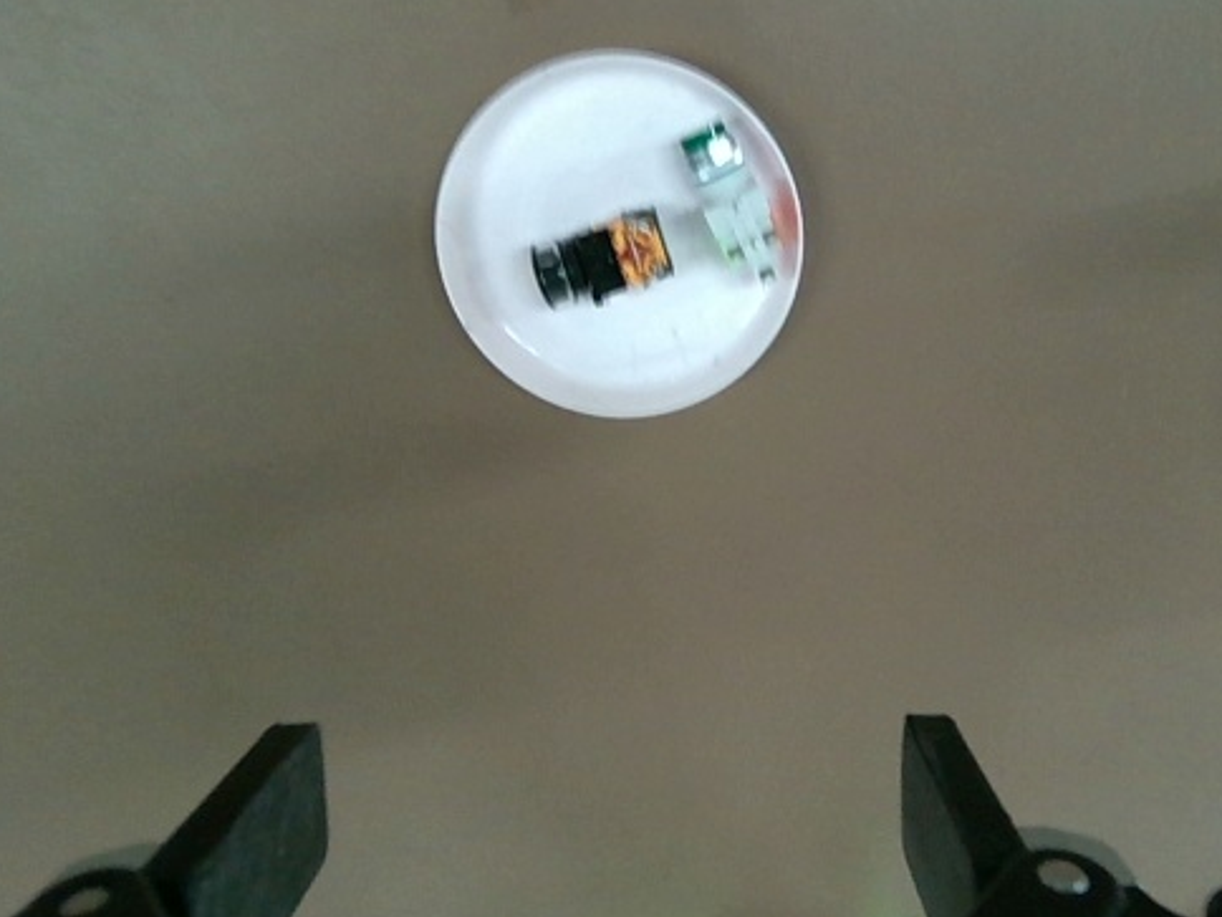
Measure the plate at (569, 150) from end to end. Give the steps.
Real size ~ 18.7 cm
Endpoints: (435, 233), (801, 233)
Size in the image = 801 - 435 = 366 px
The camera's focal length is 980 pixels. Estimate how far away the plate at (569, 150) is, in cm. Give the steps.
Depth = focal length * real size / size in the image = 980 * 18.7 / 366 = 50.1 cm
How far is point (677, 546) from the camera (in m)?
0.570
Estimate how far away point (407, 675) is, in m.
0.598
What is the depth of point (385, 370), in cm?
53.5
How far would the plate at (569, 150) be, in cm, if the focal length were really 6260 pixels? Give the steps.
Depth = focal length * real size / size in the image = 6260 * 18.7 / 366 = 319.8 cm
